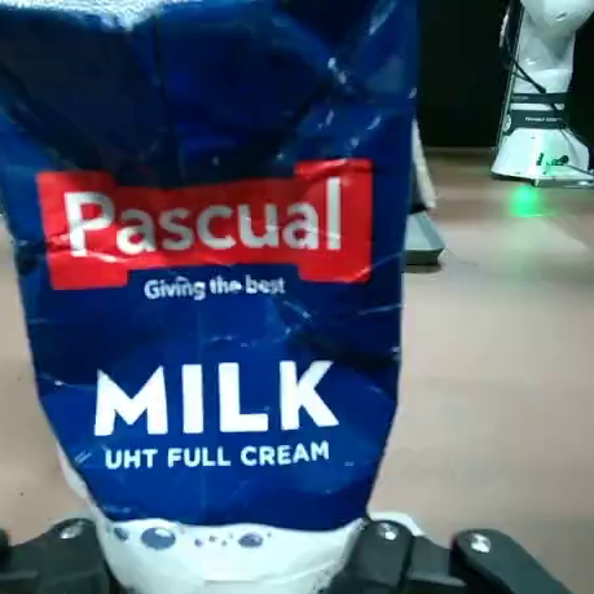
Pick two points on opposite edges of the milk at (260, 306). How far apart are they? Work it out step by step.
Physical size ≈ 5.7 cm
Edges: (22, 306), (401, 306)
Size in the image = 401 - 22 = 379 px
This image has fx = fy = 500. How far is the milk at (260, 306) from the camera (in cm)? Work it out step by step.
Depth = focal length · physical size / size in the image = 500 · 5.7 / 379 = 7.5 cm
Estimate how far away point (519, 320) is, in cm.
45.1
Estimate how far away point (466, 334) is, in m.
0.42
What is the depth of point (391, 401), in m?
0.08
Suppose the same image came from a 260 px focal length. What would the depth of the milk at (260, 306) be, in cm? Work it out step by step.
Depth = focal length · physical size / size in the image = 260 · 5.7 / 379 = 3.9 cm
